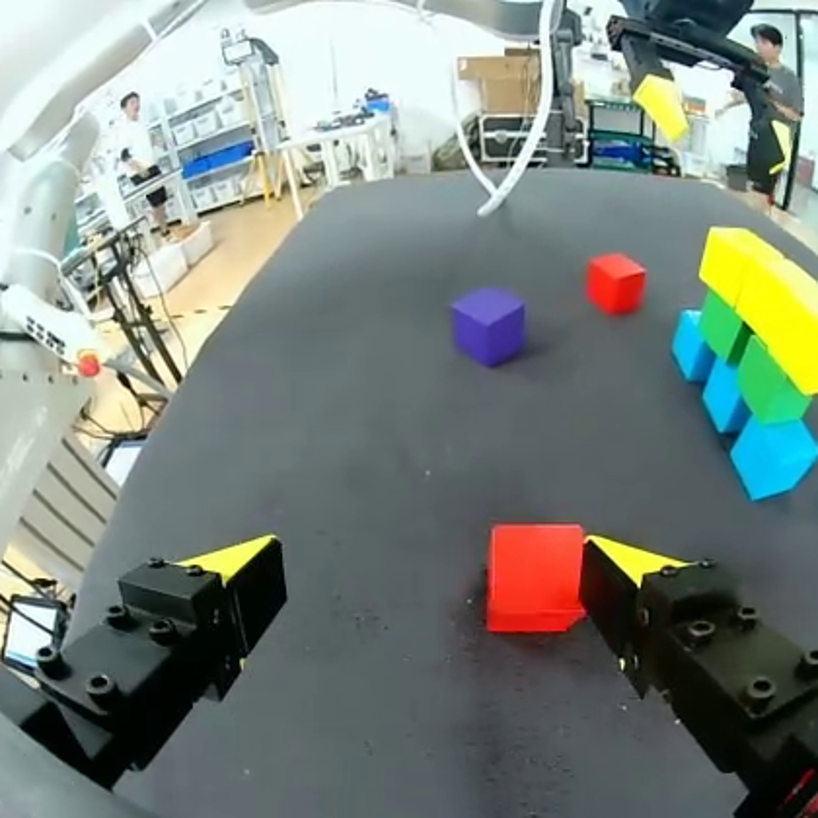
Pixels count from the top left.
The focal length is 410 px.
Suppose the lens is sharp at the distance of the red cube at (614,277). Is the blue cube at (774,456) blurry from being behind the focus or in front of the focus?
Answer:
In front of the focus.
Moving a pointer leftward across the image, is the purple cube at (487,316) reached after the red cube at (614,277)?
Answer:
Yes.
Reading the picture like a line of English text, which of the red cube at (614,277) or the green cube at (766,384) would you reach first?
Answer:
The red cube.
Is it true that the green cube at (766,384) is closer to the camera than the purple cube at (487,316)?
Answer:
Yes.
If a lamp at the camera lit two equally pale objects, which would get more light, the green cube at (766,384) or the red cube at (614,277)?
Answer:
The green cube.
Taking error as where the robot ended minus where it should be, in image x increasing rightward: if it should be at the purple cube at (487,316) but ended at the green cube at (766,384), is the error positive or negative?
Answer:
Positive.
